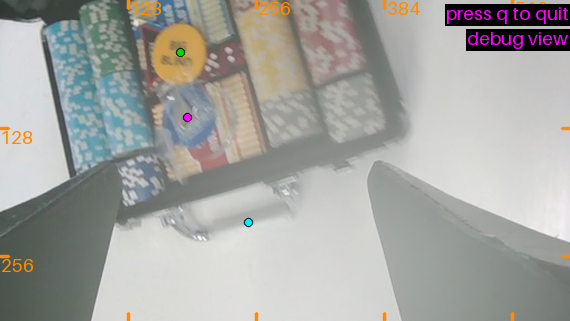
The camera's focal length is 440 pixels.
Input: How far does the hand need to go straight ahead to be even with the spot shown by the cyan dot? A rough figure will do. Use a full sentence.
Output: Measured along the approach axis, the fingertips are short of the spot shown by the cyan dot by 8 centimeters.
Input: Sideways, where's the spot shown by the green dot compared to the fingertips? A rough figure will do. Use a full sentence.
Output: With respect to the gripper tips, the lateral displacement of the spot shown by the green dot is 5 centimeters to the left.
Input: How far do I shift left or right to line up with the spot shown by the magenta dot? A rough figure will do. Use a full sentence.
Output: For the fingers to line up with the spot shown by the magenta dot, the hand should shift 4 centimeters to the left.
